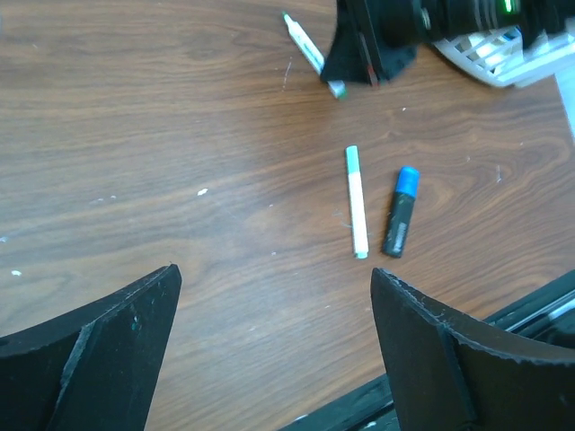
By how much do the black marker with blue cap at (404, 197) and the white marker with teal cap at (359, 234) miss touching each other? 2.3 cm
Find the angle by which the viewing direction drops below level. 65°
